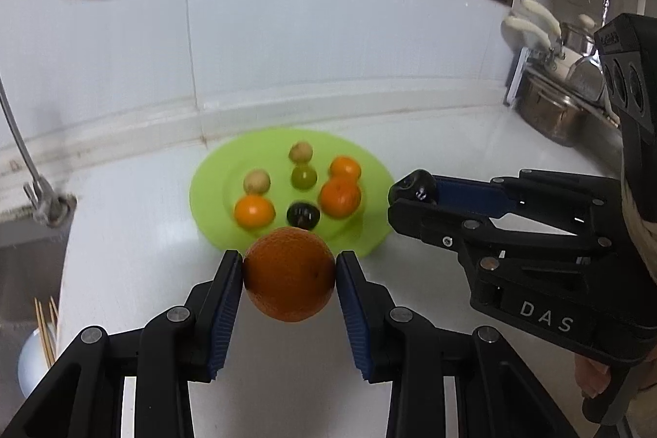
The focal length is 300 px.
<question>will need to grip the orange located at (288, 266), how wide is it</question>
<answer>Just about 4 centimeters.</answer>
<question>Work out whether the green plate or the small dark fruit located at (301, 215) is the more distant one.</question>
<answer>The green plate.</answer>
